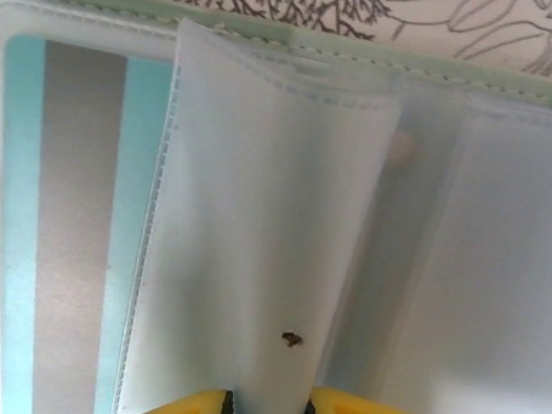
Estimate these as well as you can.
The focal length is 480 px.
How far into the scene is the teal card near column 69, row 242, counting from the camera? (Unit: mm)
about 86 mm
How far does the camera sit from point column 347, row 122? (Unit: mm)
about 72 mm
In this picture, how far from the camera is point column 360, row 11? (Unit: mm)
about 79 mm
Could you estimate how far point column 398, row 307 is from the camera? (Unit: mm)
about 88 mm
Tell me the distance from the viewpoint to point column 473, row 310. (Unit: mm)
about 87 mm
How far off is the teal card near column 69, row 242 from point column 347, row 122? (Unit: mm)
about 55 mm
